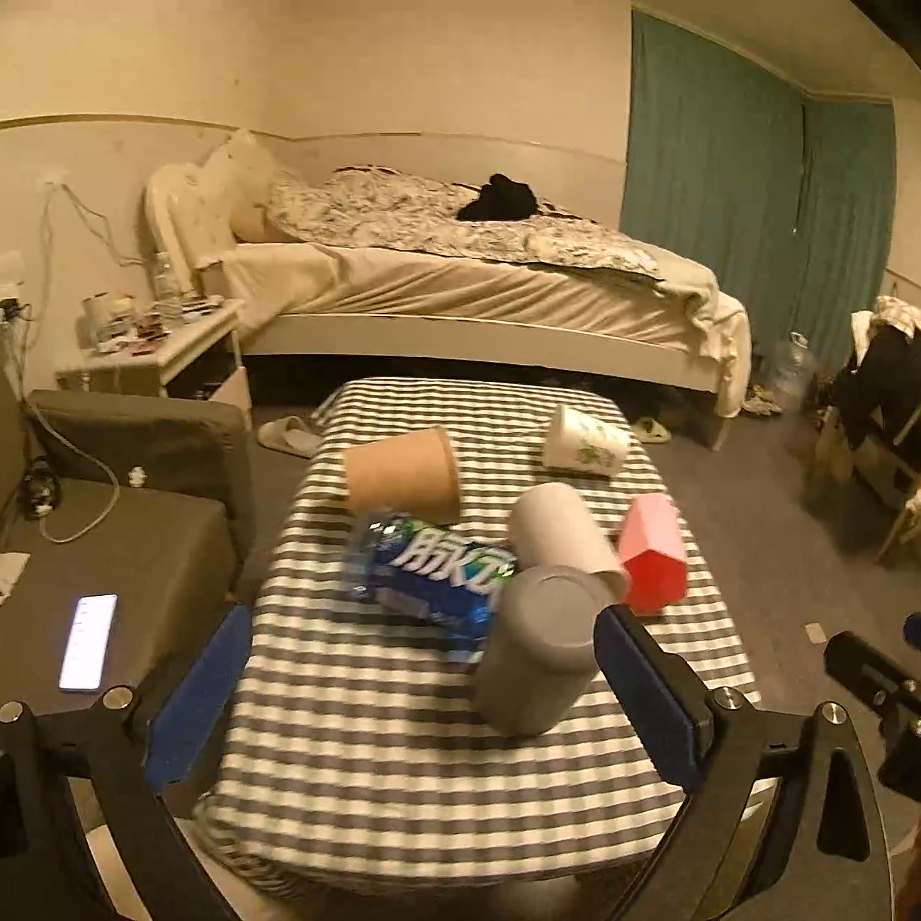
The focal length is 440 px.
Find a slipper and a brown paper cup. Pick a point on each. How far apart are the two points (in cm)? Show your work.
Slipper: at (290, 436), depth ≈ 135.1 cm
Brown paper cup: at (408, 471), depth ≈ 33.8 cm
Difference in the image plane ≈ 43.5 cm
Depth difference = 135.1 - 33.8 = 101.3 cm
Distance = sqrt(difference in the image plane^2 + depth difference^2) = sqrt(43.5^2 + 101.3^2) = 110.2 cm
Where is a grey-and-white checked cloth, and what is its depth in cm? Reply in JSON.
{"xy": [365, 772], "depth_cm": 22.0}
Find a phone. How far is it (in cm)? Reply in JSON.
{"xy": [81, 673], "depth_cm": 40.8}
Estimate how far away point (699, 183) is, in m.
1.957
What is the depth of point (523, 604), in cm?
20.6
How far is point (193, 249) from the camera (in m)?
1.181
